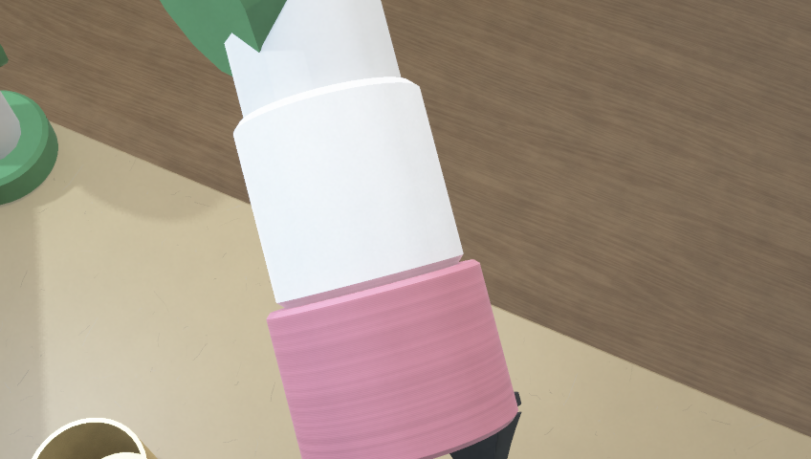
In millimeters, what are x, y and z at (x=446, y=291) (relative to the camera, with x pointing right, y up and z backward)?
(14, -21, -296)

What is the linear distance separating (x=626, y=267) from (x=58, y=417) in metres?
1.00

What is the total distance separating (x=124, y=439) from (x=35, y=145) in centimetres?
28.6

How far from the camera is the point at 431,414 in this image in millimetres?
288

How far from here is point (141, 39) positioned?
1.64 meters

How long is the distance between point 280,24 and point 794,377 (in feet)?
4.20

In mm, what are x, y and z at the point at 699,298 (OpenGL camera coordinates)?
(482, -114, -1420)

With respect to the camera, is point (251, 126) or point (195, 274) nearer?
point (251, 126)

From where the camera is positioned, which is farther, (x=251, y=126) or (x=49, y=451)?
(x=49, y=451)

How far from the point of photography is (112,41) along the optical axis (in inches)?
64.37

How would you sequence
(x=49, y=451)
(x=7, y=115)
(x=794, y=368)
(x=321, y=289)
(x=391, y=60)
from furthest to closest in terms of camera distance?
(x=794, y=368) → (x=7, y=115) → (x=49, y=451) → (x=391, y=60) → (x=321, y=289)

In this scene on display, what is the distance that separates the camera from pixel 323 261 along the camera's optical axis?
0.968ft

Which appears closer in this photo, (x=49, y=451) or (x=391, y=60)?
(x=391, y=60)

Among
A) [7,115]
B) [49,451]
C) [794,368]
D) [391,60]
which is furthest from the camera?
[794,368]

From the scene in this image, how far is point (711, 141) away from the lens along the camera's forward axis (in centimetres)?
156.9

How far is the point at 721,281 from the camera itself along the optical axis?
1436mm

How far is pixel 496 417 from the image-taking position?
0.30 metres

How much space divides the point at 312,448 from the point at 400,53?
1402 millimetres

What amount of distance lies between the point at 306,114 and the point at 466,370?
4.05 inches

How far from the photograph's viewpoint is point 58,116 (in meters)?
1.55

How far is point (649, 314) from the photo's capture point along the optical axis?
1.41 meters

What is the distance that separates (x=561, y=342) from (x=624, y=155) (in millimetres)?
896

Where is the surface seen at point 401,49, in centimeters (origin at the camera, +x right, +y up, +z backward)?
(-0.8, 34.3, -164.8)
